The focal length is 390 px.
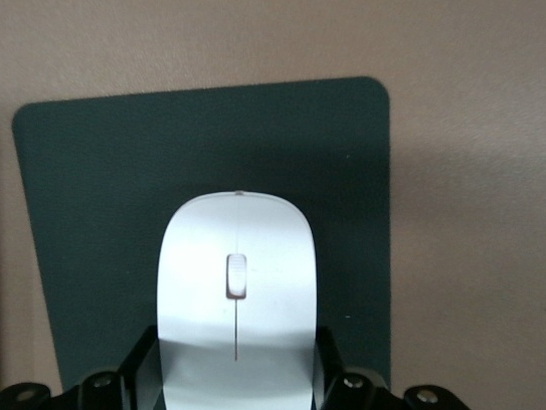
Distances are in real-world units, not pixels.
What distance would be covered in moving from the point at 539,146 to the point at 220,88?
0.456ft

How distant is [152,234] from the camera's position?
17.4 cm

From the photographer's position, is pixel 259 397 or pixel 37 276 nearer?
pixel 259 397

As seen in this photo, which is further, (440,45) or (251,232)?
(440,45)

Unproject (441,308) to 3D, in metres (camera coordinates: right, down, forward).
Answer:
(0.079, 0.048, 0.183)

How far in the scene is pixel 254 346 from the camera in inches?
5.69

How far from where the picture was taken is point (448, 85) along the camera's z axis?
16.6cm

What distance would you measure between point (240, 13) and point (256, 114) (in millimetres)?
41

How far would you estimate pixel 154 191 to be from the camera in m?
0.17

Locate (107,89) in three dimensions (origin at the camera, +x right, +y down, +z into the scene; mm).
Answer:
(-71, -49, 164)

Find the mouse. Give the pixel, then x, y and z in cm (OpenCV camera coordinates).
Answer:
(236,309), at (-1.3, 3.8, 14.3)

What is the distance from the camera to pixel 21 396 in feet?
0.33

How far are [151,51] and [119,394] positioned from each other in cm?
13.0

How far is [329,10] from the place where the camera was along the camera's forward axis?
160 millimetres

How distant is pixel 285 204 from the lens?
143 mm

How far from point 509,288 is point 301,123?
0.404 feet

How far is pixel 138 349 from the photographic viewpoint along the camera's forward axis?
13.6 centimetres
